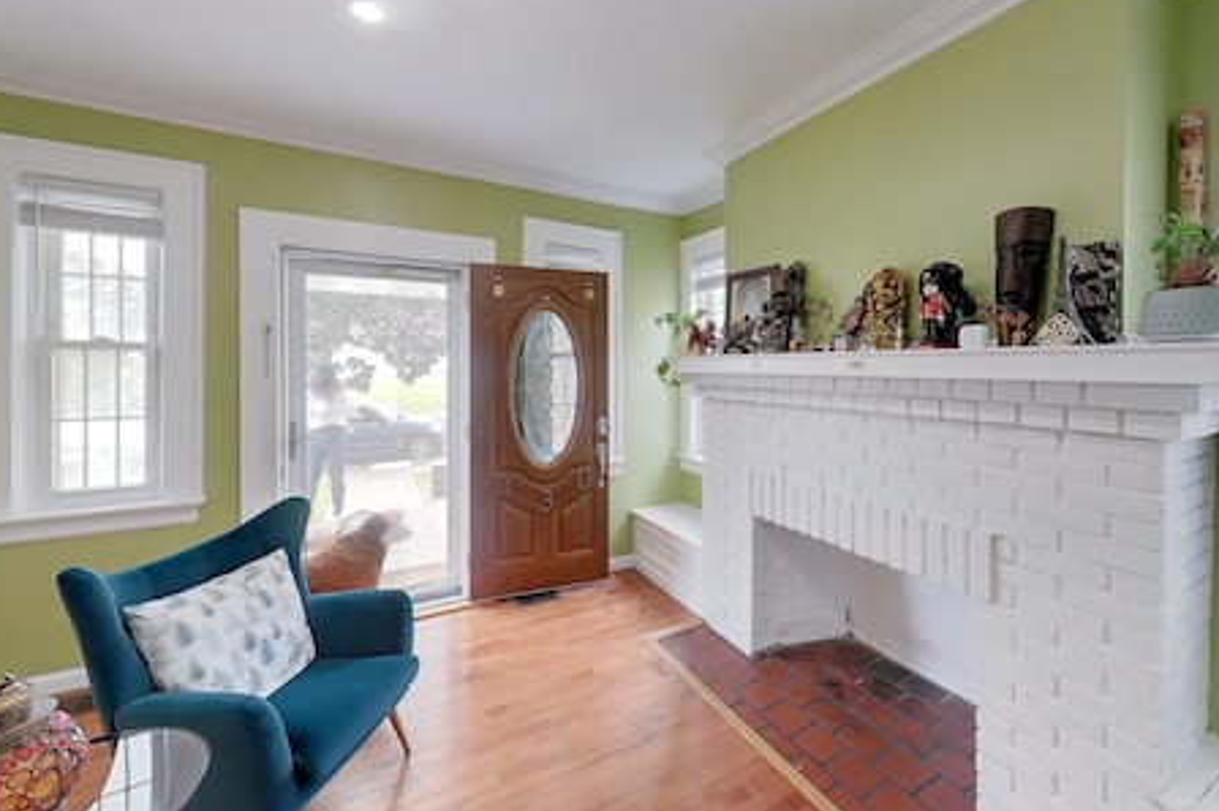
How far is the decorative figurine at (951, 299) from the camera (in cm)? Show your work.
Edge pixels: (947, 261), (947, 348)
Physical size ~ 28.3 cm
Size in the image = 348 - 261 = 87 px
Focal length ~ 590 px
Depth = focal length * physical size / size in the image = 590 * 28.3 / 87 = 191.9 cm
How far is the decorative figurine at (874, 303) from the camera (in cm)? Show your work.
Edge pixels: (885, 267), (885, 349)
Physical size ~ 30.3 cm
Size in the image = 349 - 267 = 82 px
Depth = focal length * physical size / size in the image = 590 * 30.3 / 82 = 218.0 cm
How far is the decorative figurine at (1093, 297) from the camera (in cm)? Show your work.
Edge pixels: (1096, 240), (1095, 343)
Physical size ~ 27.9 cm
Size in the image = sqrt((1096 - 1095)**2 + (343 - 240)**2) = 103 px
Depth = focal length * physical size / size in the image = 590 * 27.9 / 103 = 159.8 cm
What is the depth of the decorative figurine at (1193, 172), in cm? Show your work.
Edge pixels: (1192, 108), (1192, 221)
Physical size ~ 31.4 cm
Size in the image = 221 - 108 = 113 px
Depth = focal length * physical size / size in the image = 590 * 31.4 / 113 = 163.9 cm
